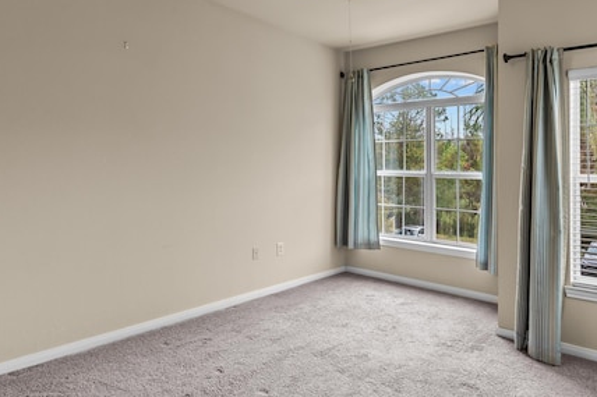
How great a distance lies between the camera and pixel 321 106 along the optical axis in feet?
15.6

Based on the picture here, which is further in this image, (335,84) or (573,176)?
(335,84)

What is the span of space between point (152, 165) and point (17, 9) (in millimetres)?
1261

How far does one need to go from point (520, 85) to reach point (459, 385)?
6.82 ft

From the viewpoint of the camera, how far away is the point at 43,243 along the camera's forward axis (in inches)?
114

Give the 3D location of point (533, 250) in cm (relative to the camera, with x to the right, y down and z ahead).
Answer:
(160, 35, 281)

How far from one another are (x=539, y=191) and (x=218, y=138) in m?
2.58

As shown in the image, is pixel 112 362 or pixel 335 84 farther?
pixel 335 84

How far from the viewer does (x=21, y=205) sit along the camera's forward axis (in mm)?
2782

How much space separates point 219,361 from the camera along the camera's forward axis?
291 cm

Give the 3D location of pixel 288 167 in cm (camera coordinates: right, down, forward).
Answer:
(-9, -32, 445)

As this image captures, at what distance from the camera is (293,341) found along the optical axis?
318 centimetres

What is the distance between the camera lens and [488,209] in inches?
151

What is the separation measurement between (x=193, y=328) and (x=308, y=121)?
7.66ft

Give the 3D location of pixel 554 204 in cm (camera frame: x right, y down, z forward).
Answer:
(172, 4, 275)

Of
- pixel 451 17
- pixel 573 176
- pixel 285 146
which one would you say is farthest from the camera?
pixel 285 146

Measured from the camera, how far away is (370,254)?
494 cm

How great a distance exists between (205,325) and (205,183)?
1142 millimetres

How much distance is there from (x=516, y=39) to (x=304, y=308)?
2771 millimetres

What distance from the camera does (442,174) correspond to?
440 centimetres

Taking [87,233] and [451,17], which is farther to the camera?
[451,17]

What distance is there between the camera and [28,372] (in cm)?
280

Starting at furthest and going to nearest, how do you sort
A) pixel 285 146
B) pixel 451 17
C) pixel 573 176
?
pixel 285 146
pixel 451 17
pixel 573 176
